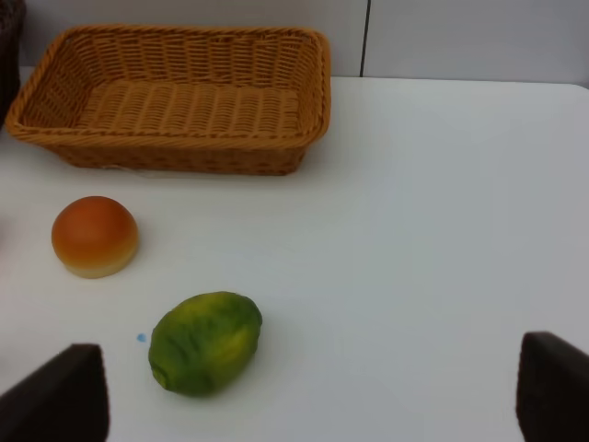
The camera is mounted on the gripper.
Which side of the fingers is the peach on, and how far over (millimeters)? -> The lateral shift required before the jaws line up with the peach is 163 millimeters to the left.
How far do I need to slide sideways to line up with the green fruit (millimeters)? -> The side offset from the fingertips to the green fruit works out to 61 millimeters to the left.
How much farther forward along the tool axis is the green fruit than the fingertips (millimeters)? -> Measured along the approach axis, the fingertips are short of the green fruit by 206 millimeters.
